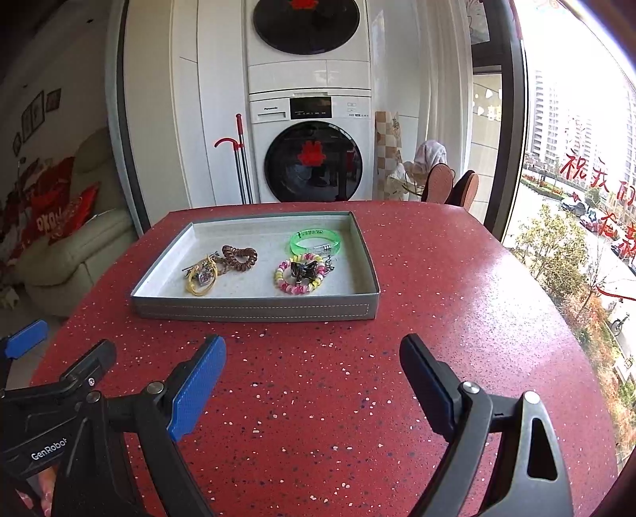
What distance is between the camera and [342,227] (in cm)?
41.2

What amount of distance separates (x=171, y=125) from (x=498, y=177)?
1378 millimetres

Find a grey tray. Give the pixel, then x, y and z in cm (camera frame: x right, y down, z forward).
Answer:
(254, 310), at (-5.8, 4.0, 24.3)

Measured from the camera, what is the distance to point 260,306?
9.43 inches

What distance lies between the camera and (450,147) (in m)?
0.89

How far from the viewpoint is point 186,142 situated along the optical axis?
882 millimetres

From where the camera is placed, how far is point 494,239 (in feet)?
1.26

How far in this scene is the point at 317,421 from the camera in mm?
167

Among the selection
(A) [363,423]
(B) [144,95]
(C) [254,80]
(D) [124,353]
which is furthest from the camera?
(C) [254,80]

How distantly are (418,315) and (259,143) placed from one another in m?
1.15

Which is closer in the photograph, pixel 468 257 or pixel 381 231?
pixel 468 257

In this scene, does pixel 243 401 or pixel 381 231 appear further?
pixel 381 231

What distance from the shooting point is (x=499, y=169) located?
28.20 inches

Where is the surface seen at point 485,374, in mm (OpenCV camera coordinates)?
(171, 101, 178)

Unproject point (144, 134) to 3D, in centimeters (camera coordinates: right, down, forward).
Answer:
(-73.2, -60.0, 75.5)

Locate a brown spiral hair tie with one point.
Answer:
(239, 257)

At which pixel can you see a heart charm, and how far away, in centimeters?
(201, 276), 30.8 centimeters

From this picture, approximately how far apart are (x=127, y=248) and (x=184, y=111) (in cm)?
74.1

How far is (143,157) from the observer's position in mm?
819

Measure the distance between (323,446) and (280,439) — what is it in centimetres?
3.3

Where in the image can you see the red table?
[457, 318]

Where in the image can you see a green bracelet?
[314,240]
